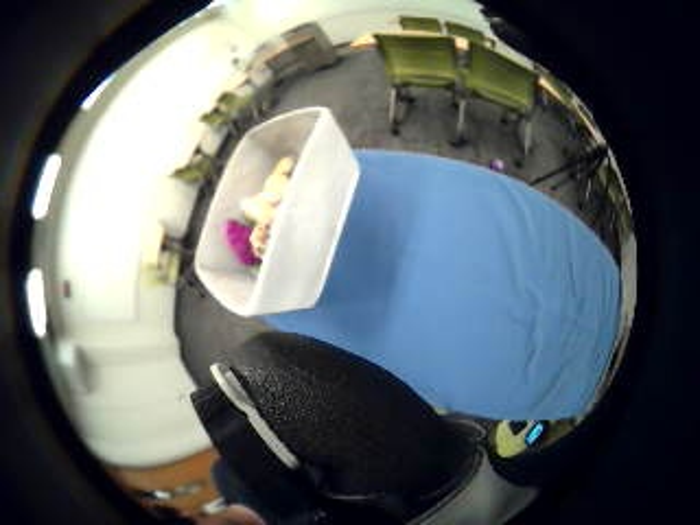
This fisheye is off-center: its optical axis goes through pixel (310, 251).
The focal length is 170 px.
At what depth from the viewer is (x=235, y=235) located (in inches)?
12.56
